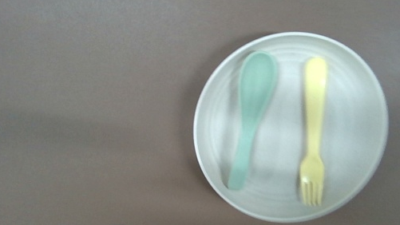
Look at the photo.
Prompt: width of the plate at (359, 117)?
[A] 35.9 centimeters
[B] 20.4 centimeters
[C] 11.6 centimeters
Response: [B] 20.4 centimeters

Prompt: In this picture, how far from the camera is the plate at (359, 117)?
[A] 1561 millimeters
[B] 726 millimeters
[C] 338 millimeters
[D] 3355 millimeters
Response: [C] 338 millimeters

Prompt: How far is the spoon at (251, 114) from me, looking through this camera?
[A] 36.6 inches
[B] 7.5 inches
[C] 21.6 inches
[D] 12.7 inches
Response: [D] 12.7 inches

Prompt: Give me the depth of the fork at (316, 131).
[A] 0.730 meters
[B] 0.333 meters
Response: [B] 0.333 meters

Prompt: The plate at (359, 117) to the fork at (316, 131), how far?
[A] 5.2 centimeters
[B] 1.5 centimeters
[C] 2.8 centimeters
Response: [A] 5.2 centimeters

